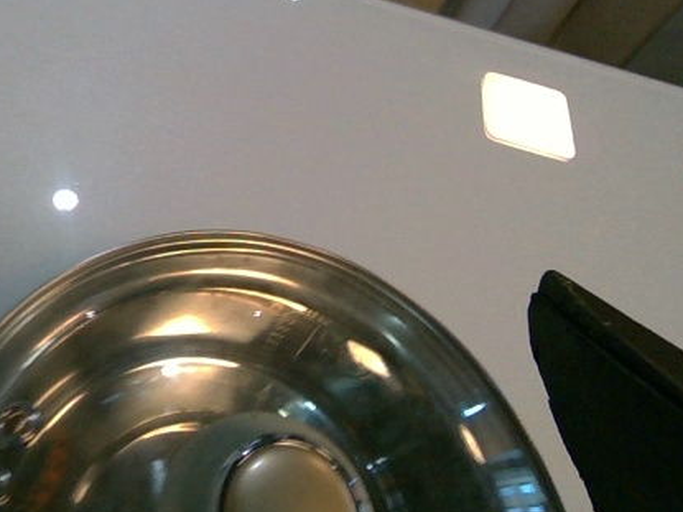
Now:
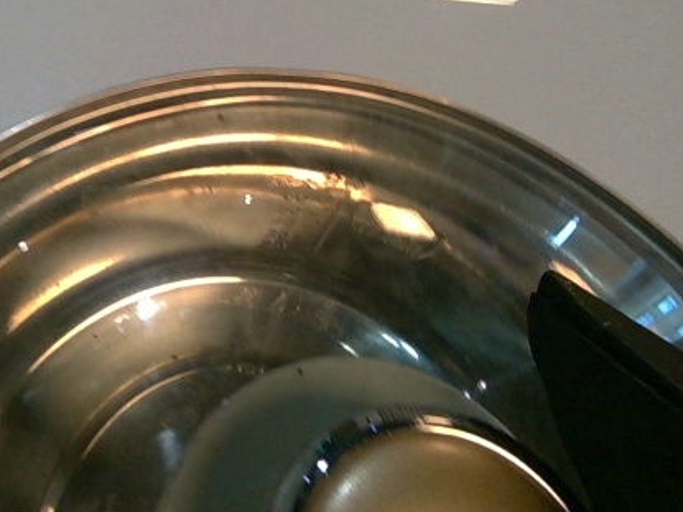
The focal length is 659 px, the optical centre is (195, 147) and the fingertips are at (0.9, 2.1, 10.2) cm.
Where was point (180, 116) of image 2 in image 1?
[221, 254]
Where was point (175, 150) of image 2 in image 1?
[213, 274]
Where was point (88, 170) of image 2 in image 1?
[156, 276]
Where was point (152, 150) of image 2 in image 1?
[199, 271]
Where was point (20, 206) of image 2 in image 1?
[107, 292]
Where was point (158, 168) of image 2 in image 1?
[200, 283]
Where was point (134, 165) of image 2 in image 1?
[185, 278]
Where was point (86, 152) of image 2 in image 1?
[158, 265]
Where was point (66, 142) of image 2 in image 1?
[148, 258]
